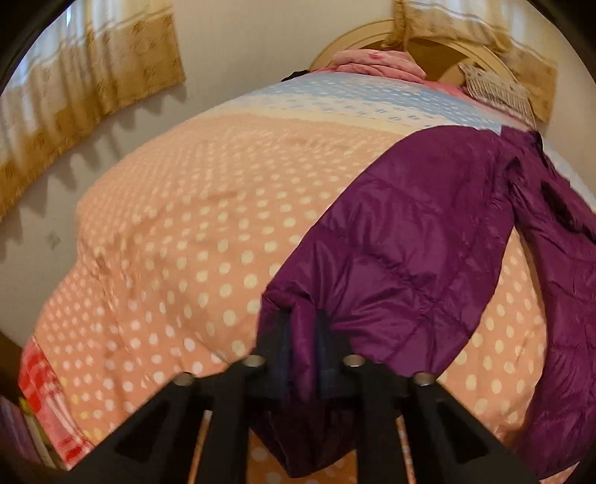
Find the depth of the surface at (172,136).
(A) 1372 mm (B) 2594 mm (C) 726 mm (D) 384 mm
(D)
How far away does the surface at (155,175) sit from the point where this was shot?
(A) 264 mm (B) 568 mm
(A)
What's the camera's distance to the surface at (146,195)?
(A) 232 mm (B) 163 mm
(A)
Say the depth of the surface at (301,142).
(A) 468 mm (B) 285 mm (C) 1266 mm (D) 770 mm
(B)
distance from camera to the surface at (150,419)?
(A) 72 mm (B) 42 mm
(B)
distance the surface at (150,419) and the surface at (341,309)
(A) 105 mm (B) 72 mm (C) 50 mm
(A)
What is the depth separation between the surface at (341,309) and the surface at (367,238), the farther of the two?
21 mm
